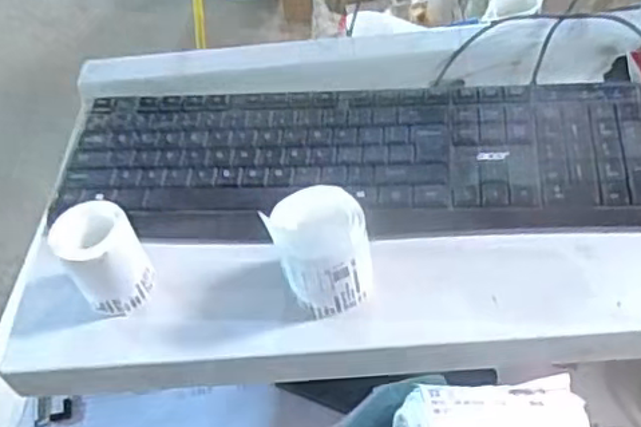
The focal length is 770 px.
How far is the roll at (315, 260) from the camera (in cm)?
48.6
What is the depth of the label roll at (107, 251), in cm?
50.3
